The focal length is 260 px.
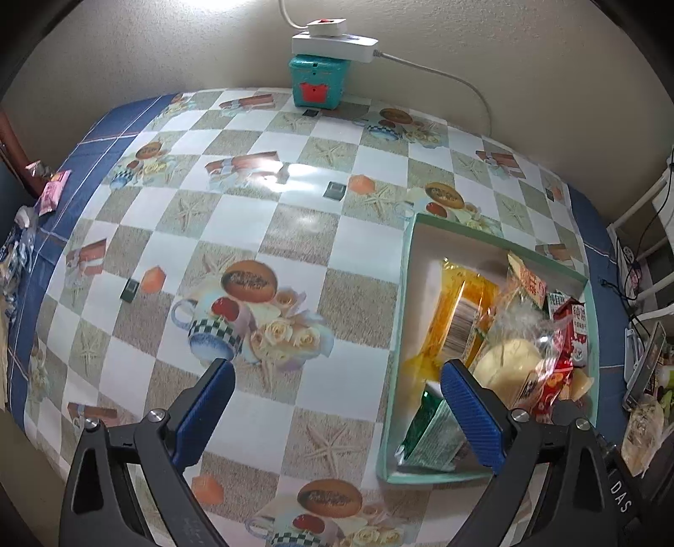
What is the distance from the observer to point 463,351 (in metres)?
0.169

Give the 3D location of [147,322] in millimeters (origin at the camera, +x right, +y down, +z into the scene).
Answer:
(-176, 31, 194)

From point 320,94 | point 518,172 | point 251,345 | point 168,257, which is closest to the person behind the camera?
point 251,345

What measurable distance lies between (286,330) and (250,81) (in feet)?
1.449

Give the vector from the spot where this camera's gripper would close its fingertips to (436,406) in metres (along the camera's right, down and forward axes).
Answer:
(0.070, 0.046, 0.026)

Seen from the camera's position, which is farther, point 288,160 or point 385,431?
point 288,160

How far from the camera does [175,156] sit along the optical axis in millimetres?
271

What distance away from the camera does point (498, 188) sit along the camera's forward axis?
0.301m

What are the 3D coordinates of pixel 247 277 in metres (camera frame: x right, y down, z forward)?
(-0.078, -0.011, 0.220)

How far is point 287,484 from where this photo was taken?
16.0 cm

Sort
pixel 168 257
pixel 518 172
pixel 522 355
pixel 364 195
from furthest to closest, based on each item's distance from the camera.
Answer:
pixel 518 172
pixel 364 195
pixel 168 257
pixel 522 355

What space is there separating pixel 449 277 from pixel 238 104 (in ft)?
1.336

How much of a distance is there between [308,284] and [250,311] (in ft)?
0.182

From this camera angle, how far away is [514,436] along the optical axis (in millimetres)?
57

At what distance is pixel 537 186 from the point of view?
32.0 centimetres

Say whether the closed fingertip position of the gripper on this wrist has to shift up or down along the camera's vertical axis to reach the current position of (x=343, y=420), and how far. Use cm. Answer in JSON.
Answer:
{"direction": "down", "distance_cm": 6.8}

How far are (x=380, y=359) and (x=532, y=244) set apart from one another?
263 millimetres

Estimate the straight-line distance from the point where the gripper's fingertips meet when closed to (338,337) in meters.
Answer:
0.078

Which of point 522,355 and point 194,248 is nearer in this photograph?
point 522,355

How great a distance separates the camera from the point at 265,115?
0.312 m

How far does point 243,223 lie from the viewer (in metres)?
0.240

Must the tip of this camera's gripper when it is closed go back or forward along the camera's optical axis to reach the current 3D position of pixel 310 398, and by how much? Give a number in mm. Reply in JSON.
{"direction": "forward", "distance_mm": 58}

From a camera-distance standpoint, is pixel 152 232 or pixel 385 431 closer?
pixel 385 431

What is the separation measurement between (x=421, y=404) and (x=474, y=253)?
16.6cm

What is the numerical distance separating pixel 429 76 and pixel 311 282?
0.378 meters

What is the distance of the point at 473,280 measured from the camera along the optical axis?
192 mm

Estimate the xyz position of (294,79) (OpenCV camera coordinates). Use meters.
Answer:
(-0.060, -0.303, 0.279)
